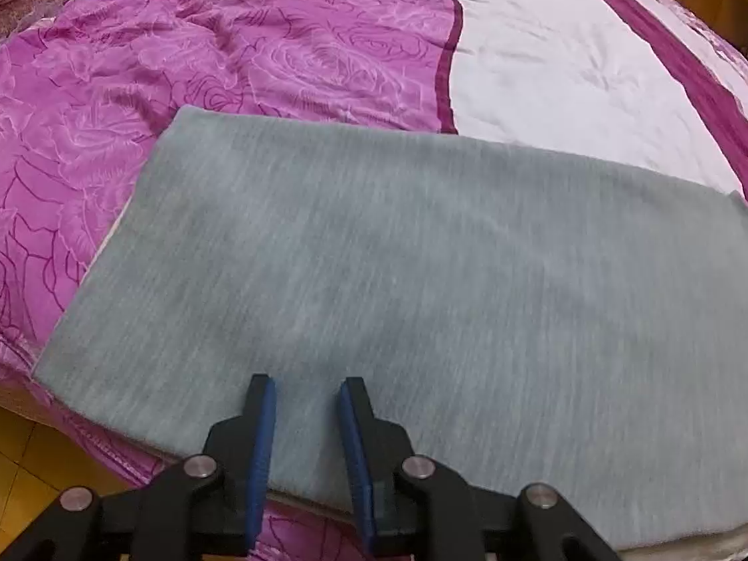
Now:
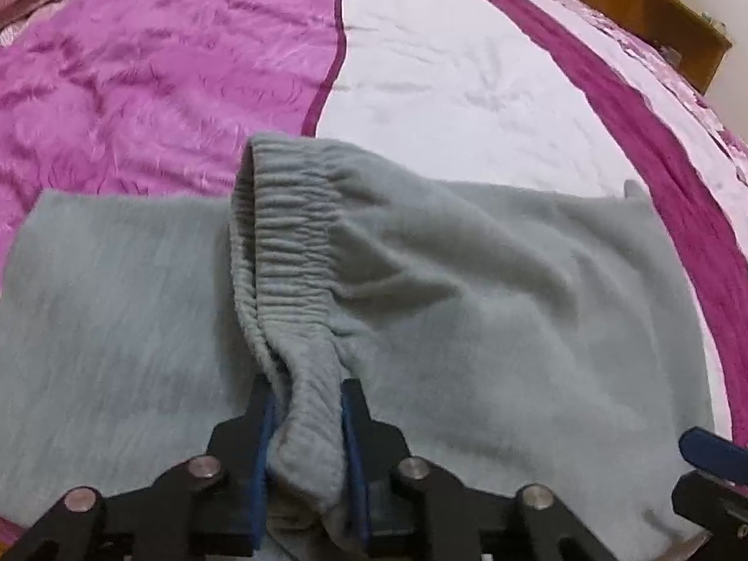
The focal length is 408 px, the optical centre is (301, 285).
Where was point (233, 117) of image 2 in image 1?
[368, 63]
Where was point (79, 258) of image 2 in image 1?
[227, 167]
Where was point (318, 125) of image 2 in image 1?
[449, 80]
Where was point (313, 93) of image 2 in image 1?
[439, 51]
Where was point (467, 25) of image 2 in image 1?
[572, 8]
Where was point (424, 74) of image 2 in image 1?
[539, 48]
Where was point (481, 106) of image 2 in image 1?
[594, 84]
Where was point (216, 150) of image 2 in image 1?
[358, 88]
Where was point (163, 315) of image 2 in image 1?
[319, 227]
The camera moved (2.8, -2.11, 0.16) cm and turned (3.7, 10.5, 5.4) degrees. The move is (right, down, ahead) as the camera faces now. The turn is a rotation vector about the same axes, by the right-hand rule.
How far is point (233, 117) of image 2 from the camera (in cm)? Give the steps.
Same point in image 1: (368, 63)
Lens distortion: too large to triangulate
Depth by eye ≈ 22.4 cm
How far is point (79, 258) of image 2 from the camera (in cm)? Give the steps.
Same point in image 1: (227, 167)
Lens distortion: too large to triangulate
Depth by eye ≈ 14.3 cm
